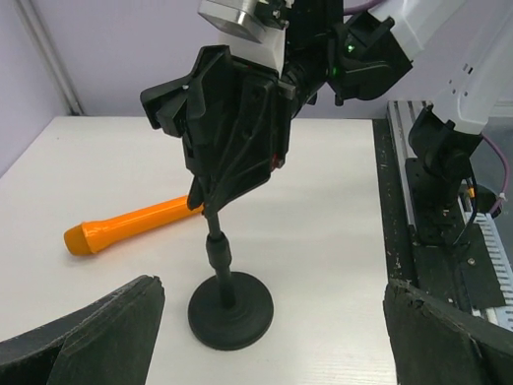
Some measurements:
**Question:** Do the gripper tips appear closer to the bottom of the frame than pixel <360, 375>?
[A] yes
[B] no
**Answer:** B

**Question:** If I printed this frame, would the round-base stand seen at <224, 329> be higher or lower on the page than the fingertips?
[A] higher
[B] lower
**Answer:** B

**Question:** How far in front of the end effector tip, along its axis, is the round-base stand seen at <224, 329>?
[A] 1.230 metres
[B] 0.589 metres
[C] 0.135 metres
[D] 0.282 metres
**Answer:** C

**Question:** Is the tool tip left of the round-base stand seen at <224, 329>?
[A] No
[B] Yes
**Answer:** A

